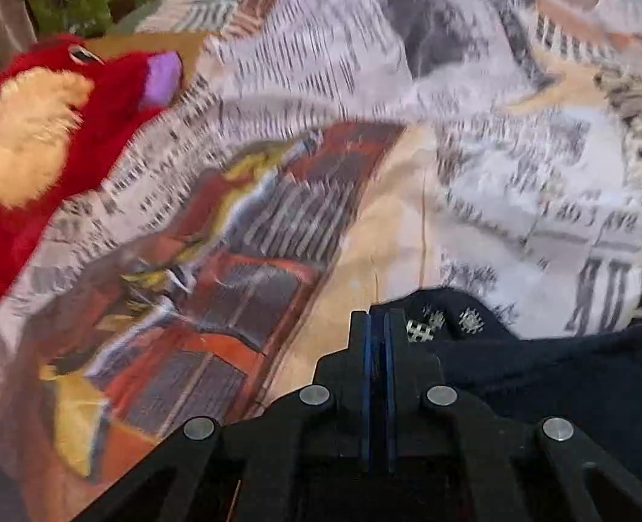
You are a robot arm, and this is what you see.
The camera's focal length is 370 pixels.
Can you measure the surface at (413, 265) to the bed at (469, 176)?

Roughly 58 millimetres.

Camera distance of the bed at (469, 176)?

Roughly 186 millimetres.

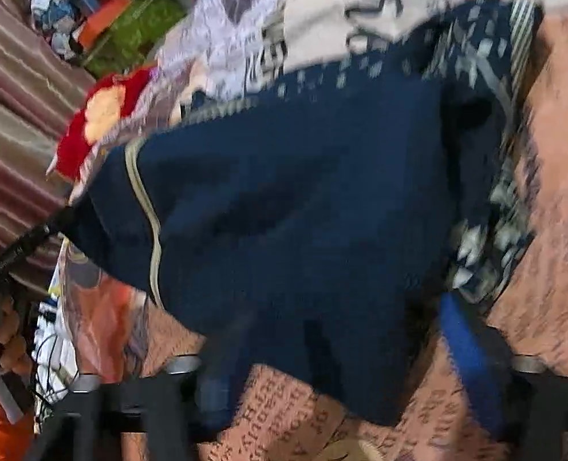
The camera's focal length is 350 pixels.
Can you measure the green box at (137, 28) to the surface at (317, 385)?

Roughly 1761 millimetres.

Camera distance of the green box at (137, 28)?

Roughly 1377 millimetres.

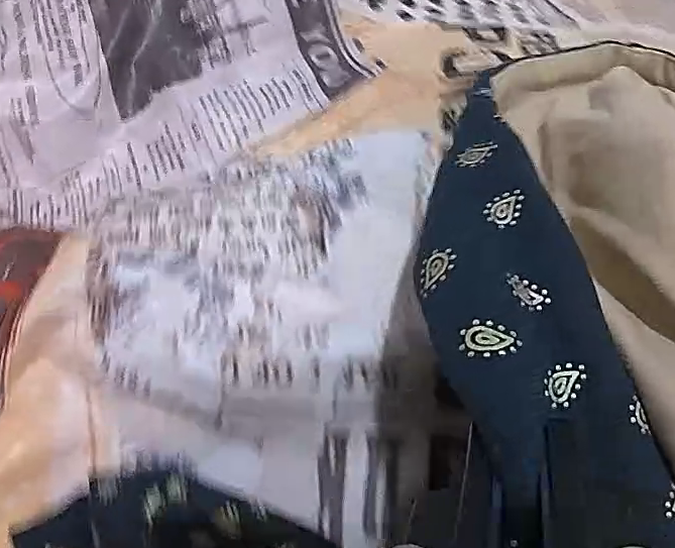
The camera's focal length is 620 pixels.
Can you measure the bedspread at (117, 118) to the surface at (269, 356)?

Roughly 175 millimetres.

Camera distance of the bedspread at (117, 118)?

Roughly 312 millimetres.

